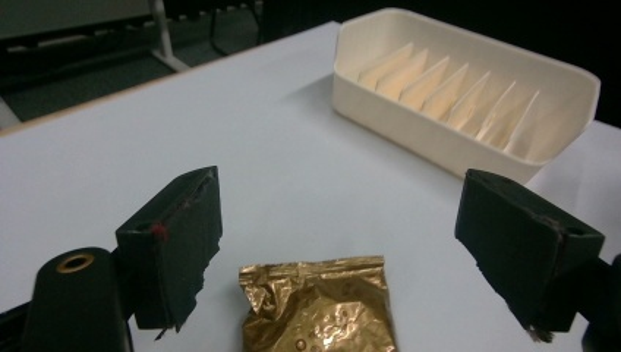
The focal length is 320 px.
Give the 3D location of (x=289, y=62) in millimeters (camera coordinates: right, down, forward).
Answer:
(-29, -164, 460)

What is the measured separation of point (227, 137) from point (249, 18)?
235.4 cm

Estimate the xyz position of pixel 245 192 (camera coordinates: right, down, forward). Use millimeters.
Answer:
(-53, 15, 267)

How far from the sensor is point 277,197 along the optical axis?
0.267 metres

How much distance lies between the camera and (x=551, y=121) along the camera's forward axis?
326 mm

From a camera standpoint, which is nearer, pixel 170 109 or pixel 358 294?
pixel 358 294

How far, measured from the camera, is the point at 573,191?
1.050ft

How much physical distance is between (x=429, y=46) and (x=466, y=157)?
0.561 ft

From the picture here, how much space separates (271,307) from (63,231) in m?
0.160

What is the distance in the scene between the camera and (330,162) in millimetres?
308

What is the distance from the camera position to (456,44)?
36.8 cm

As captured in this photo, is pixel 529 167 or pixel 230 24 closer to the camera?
pixel 529 167

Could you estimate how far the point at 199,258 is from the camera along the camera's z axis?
0.264ft

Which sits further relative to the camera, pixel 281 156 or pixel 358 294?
pixel 281 156

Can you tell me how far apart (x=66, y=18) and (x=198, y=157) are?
1.536 meters

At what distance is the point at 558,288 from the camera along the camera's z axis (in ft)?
0.216

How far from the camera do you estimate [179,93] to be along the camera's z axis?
365mm
